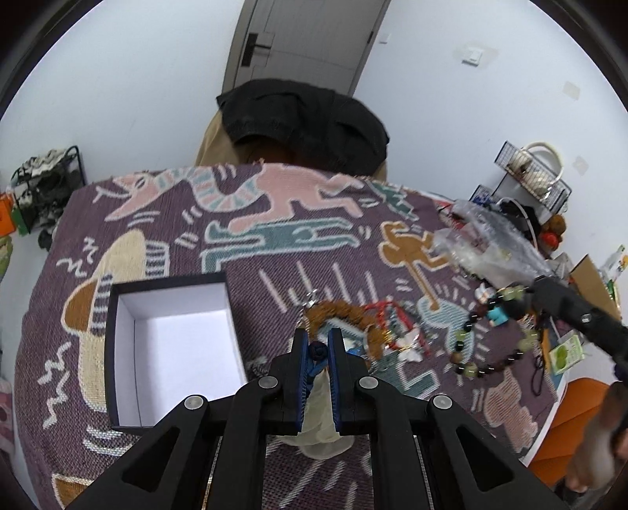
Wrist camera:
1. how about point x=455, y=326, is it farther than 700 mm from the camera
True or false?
false
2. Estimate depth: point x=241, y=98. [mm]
454 mm
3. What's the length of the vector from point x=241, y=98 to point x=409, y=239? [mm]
504 mm
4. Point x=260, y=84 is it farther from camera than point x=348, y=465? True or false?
true
